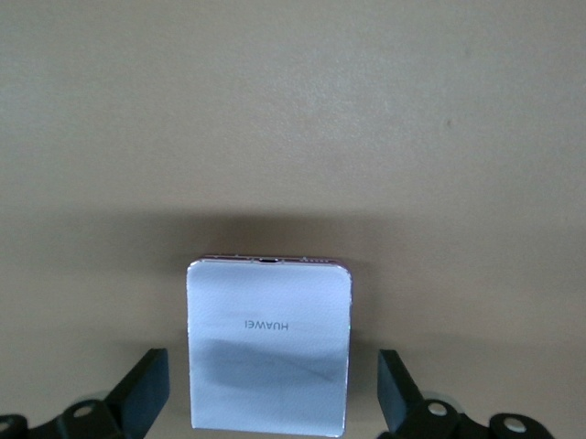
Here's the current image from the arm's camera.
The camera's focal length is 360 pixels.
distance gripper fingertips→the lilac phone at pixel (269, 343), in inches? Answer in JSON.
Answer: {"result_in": 0.4}
